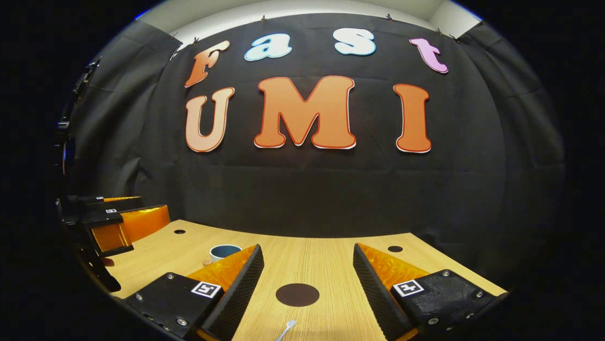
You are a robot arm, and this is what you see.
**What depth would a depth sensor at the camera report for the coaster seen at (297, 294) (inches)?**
10.4

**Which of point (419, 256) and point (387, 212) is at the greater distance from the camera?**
point (387, 212)

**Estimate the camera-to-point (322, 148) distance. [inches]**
22.0

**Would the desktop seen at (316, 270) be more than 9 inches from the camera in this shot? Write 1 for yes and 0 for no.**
1

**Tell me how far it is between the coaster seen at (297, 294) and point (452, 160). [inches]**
27.8

